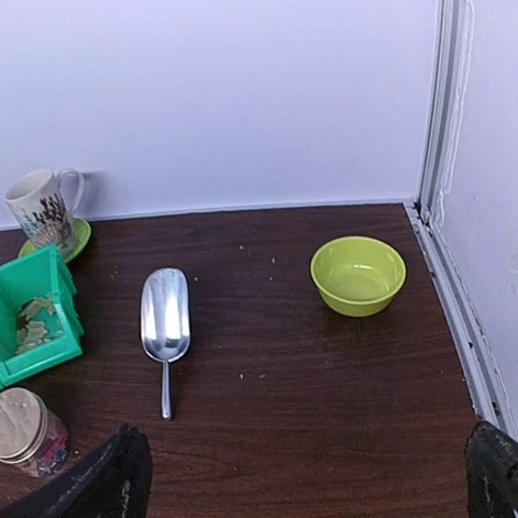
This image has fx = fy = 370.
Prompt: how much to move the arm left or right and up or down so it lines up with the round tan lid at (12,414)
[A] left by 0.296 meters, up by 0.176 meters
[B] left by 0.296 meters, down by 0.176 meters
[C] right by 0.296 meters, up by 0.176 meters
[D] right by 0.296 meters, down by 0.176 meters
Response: [B] left by 0.296 meters, down by 0.176 meters

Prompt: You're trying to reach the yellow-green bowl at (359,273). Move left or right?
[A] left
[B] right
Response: [B] right

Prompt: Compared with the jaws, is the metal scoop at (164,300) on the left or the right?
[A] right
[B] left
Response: [B] left

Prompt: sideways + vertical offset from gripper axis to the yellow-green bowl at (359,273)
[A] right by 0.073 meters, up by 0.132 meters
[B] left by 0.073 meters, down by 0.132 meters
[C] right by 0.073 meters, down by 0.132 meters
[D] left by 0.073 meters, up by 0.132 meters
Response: [C] right by 0.073 meters, down by 0.132 meters

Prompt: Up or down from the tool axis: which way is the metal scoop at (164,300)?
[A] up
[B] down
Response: [B] down

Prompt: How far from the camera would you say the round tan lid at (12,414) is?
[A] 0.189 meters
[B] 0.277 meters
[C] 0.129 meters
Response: [B] 0.277 meters

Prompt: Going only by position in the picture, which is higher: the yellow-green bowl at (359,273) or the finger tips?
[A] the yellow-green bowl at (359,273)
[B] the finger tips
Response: [A] the yellow-green bowl at (359,273)

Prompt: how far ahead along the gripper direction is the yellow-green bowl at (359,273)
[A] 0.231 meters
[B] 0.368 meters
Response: [B] 0.368 meters

